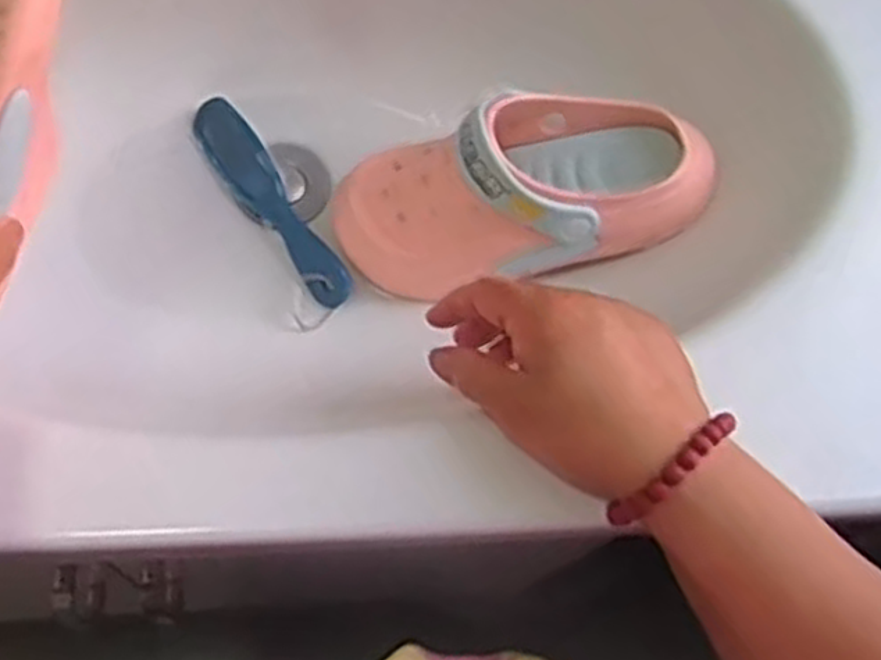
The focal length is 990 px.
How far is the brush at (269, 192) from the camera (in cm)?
63.5
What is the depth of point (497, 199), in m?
0.537
